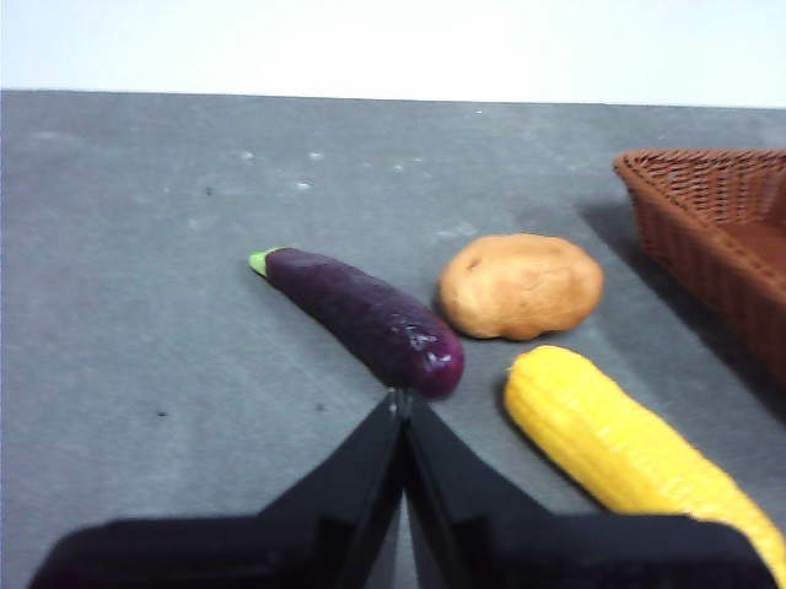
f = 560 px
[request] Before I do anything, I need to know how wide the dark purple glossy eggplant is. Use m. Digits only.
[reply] 0.042
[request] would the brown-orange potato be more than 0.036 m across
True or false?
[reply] true
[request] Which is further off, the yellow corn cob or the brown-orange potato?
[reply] brown-orange potato
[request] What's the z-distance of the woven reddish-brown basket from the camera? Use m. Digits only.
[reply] 0.333
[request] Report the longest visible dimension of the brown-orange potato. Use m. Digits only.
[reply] 0.095
